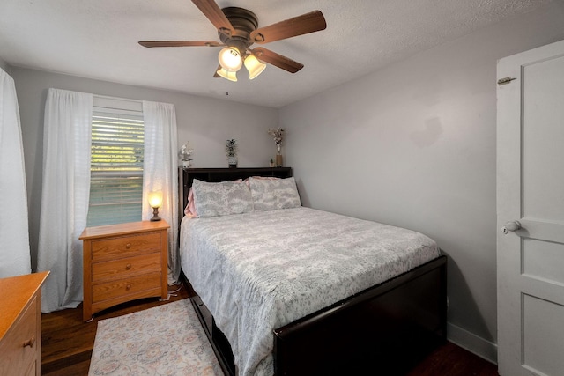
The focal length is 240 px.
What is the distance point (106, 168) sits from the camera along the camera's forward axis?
269 centimetres

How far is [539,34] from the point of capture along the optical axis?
1515 millimetres

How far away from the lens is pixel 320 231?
6.61 feet

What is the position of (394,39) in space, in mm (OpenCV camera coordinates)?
(892, -1182, 1871)

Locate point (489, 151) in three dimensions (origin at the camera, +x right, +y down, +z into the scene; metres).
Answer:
(1.52, -0.26, 1.72)

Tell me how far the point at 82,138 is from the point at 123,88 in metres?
0.73

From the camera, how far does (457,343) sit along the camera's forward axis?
6.19 ft

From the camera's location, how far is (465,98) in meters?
1.83

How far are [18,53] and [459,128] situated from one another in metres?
3.71

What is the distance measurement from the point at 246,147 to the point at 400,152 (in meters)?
2.16

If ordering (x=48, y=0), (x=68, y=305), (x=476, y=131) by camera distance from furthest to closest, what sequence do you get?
1. (x=68, y=305)
2. (x=476, y=131)
3. (x=48, y=0)

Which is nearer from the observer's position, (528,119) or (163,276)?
(528,119)

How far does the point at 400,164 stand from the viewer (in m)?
2.29

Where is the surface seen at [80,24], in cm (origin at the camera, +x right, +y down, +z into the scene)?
(-139, -113, 163)

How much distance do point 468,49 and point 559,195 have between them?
1.22 m

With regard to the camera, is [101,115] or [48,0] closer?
[48,0]

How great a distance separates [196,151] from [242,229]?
1621 mm

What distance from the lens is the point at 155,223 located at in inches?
104

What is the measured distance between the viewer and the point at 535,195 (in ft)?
4.70

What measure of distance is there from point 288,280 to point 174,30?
1858 mm

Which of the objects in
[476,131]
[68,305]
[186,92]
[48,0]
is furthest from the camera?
[186,92]

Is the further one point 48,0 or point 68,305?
point 68,305

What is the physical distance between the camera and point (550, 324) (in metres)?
1.38
